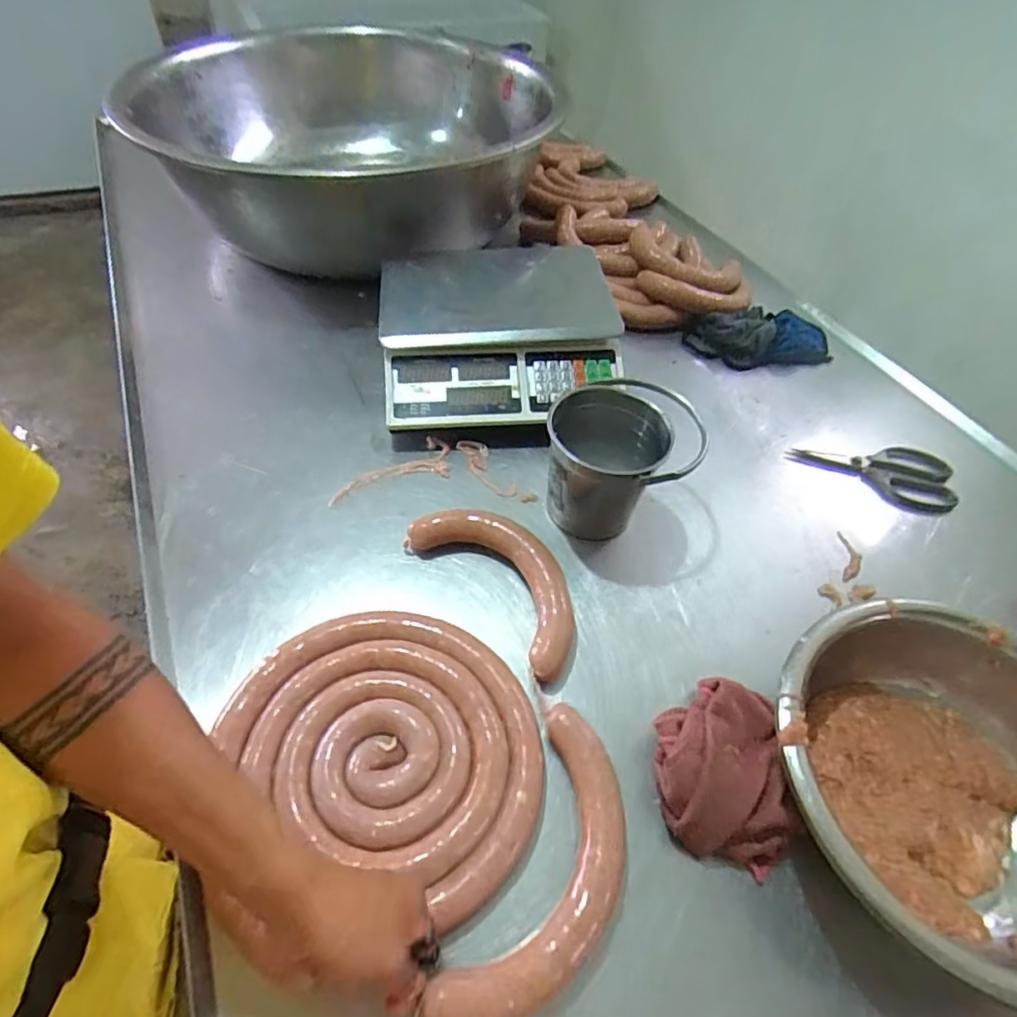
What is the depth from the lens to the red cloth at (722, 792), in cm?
52.2
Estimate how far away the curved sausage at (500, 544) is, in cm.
64.6
